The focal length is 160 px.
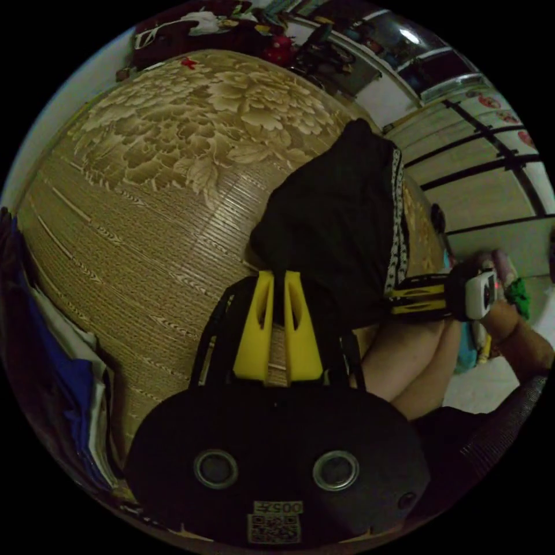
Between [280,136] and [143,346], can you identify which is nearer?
[143,346]

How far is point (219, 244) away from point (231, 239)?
0.024 meters

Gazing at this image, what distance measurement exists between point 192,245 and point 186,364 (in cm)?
21.4

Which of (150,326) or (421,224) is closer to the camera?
(150,326)

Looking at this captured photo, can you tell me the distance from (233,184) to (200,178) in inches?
2.75

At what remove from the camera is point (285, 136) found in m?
0.346

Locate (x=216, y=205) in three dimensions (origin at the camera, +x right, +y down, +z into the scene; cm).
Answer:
(-12.1, -14.9, 27.9)

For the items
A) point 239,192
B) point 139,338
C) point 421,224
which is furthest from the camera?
point 421,224

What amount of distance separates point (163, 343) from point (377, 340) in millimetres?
576

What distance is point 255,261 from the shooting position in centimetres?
30.8

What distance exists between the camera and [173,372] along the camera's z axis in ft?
0.769

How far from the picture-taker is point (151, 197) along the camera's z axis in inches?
8.87

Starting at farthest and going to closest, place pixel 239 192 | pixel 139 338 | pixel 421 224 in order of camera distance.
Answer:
pixel 421 224 → pixel 239 192 → pixel 139 338

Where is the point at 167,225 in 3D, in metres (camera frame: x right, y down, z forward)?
(-0.201, -0.104, 0.241)

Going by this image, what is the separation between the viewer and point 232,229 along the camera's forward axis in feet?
0.955

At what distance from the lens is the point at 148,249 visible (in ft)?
0.745

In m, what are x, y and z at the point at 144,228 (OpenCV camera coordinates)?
(-0.241, -0.098, 0.223)

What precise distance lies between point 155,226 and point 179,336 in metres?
0.200

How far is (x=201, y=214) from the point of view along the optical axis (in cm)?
26.7

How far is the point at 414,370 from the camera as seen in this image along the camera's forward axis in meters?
0.331

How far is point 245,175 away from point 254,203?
0.231 ft

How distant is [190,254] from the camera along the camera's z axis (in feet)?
0.850
